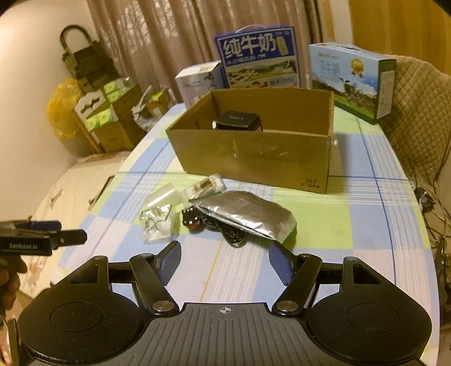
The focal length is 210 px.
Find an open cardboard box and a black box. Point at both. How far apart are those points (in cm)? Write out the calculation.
Open cardboard box: pixel (253, 158), depth ≈ 38.4 cm
Black box: pixel (239, 121), depth ≈ 37.7 cm
Difference in the image plane ≈ 7.4 cm
Depth difference = 38.4 - 37.7 = 0.7 cm
Distance = √(difference in the image plane² + depth difference²) = √(7.4² + 0.7²) = 7.4 cm
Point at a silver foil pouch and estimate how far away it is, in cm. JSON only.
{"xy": [248, 214], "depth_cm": 32.6}
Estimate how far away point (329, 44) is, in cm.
50.6
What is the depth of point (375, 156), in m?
0.41
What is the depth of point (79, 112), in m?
1.20
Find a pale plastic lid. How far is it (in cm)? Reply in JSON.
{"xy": [165, 198], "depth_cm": 43.4}
